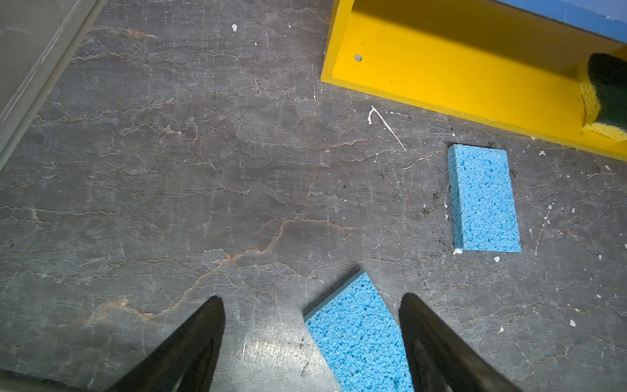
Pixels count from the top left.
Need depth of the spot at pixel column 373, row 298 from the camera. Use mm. approx. 222 mm
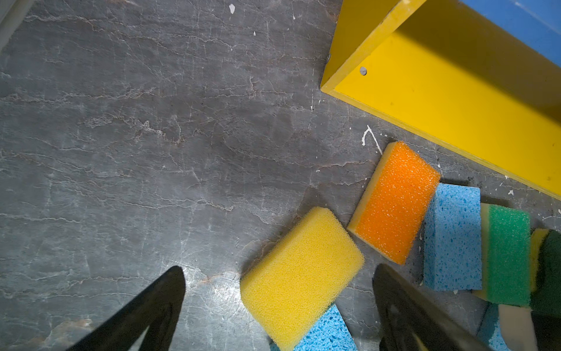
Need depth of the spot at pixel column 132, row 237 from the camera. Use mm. approx. 178 mm
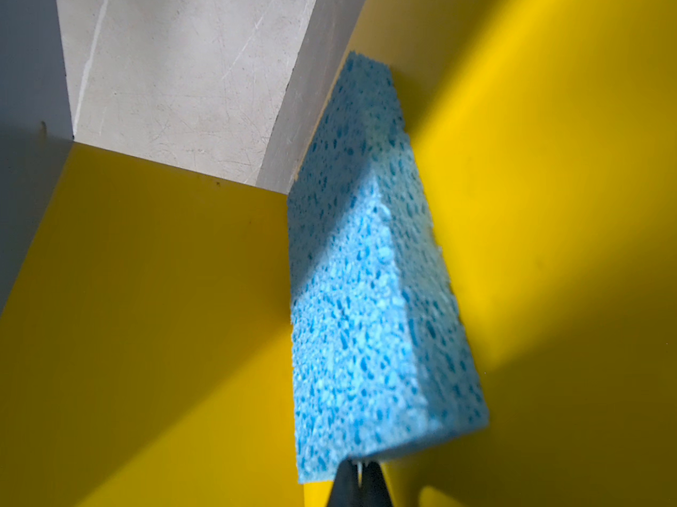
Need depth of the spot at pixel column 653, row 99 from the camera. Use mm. approx. 52 mm
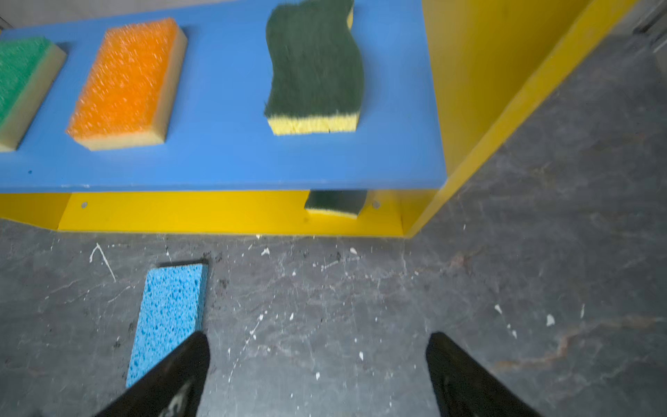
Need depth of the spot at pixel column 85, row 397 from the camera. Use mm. approx. 273 mm
